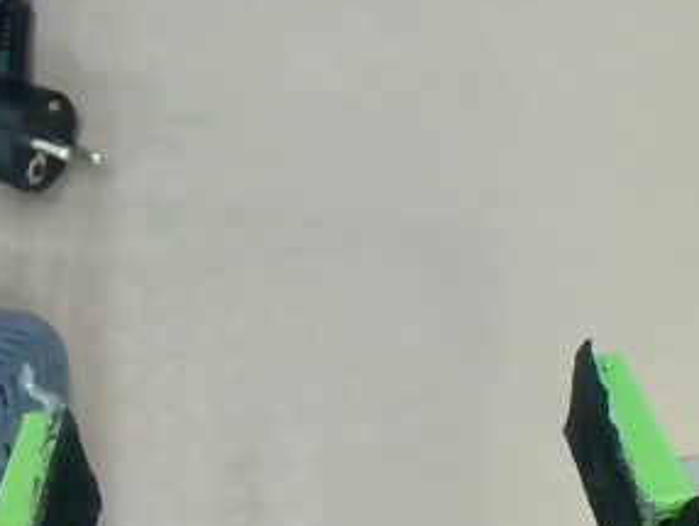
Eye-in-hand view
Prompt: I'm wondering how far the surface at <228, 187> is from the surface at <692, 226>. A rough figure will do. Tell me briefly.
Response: They're about 0.18 m apart.

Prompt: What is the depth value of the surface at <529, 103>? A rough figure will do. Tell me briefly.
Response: The camera is 0.31 m from the surface at <529, 103>.

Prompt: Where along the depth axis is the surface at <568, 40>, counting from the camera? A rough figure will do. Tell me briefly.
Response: Its depth is about 0.31 m.

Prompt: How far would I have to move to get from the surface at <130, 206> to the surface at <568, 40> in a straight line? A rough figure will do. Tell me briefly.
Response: Approximately 0.17 m.

